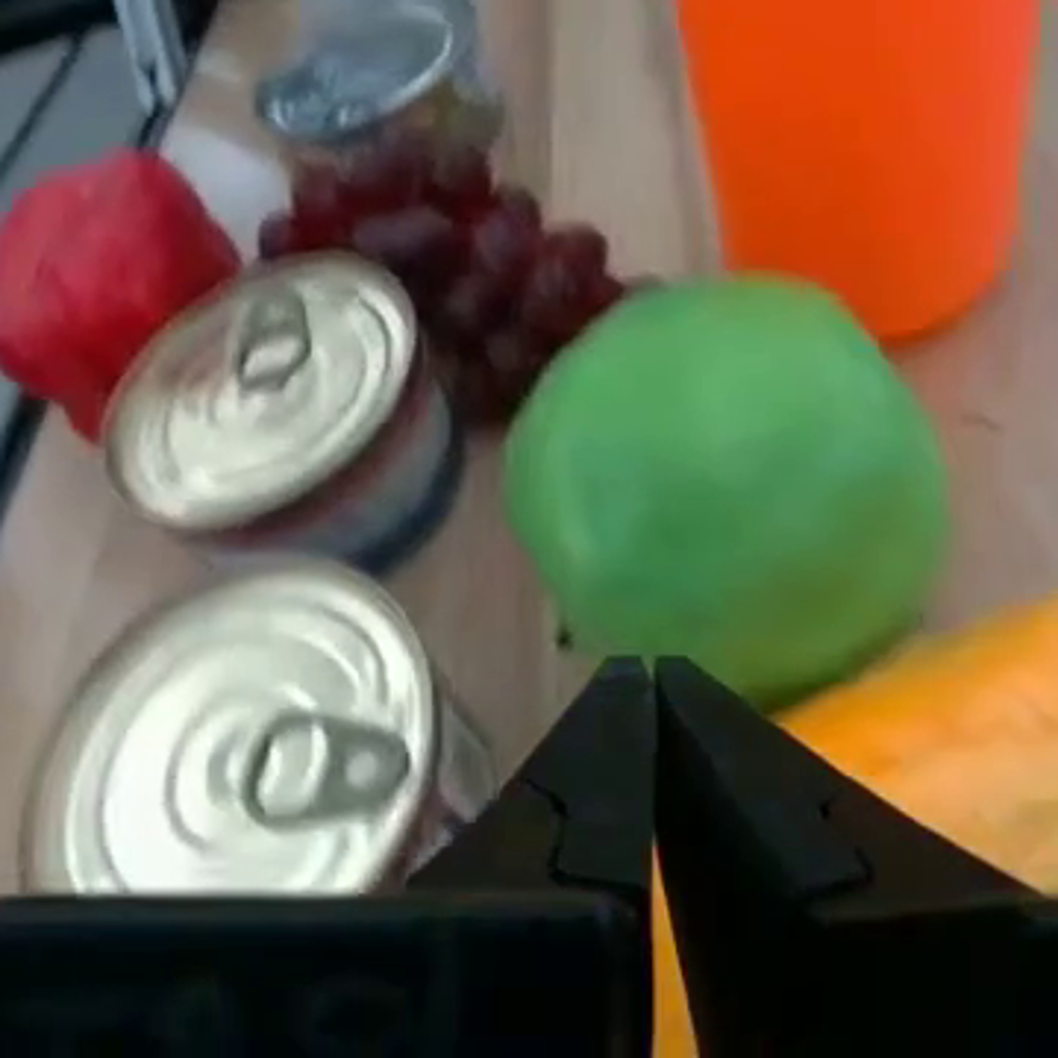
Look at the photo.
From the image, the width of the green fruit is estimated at 0.067 m.
